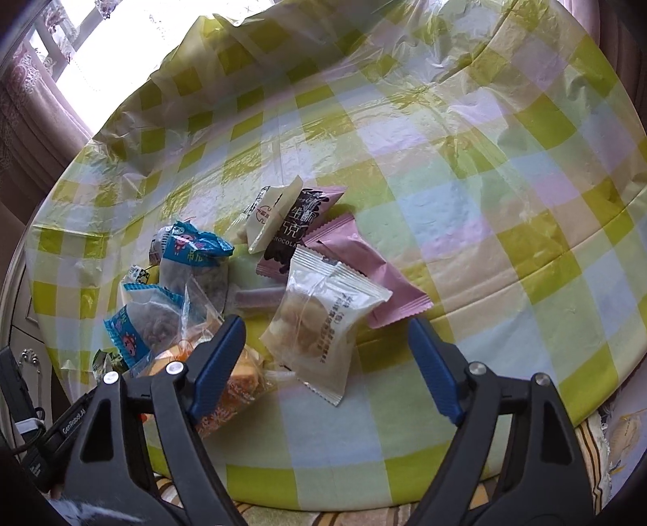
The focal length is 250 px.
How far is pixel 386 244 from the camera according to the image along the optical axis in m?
0.167

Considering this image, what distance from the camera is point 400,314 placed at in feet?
0.406

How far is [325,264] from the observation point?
0.455ft

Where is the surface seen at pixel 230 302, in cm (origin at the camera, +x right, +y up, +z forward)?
(-7.4, -3.8, 17.7)

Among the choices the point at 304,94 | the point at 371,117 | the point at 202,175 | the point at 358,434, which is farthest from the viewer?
the point at 304,94

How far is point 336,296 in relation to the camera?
0.123 m

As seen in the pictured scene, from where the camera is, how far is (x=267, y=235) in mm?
170

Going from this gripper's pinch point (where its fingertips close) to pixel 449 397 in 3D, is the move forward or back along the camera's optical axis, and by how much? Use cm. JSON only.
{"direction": "back", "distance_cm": 6.7}

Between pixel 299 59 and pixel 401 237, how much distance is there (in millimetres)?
406

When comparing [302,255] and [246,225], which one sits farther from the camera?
[246,225]

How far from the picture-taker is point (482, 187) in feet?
0.533

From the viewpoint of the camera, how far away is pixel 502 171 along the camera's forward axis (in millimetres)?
162

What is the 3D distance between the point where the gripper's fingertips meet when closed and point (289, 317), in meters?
0.021

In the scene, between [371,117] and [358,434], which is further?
[371,117]

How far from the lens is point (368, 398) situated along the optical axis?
0.401 feet

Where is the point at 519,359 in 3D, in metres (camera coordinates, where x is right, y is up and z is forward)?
(0.111, -0.062, 0.102)

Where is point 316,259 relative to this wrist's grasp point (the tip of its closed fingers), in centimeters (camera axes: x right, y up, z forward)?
(-0.7, 3.2, 1.3)

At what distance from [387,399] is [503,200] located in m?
0.161

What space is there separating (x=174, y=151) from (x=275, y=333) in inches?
17.66

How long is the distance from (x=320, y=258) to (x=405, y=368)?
0.080 m

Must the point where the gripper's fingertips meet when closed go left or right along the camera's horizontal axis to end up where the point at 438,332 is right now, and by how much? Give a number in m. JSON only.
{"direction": "right", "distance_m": 0.063}

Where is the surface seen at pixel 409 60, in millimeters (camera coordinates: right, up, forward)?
(119, 276, 264)

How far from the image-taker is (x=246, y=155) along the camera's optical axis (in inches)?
11.25

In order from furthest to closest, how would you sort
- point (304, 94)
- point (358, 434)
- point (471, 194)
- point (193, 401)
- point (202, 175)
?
point (304, 94)
point (202, 175)
point (471, 194)
point (358, 434)
point (193, 401)

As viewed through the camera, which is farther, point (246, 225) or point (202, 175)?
point (202, 175)

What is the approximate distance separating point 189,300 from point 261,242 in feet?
0.207
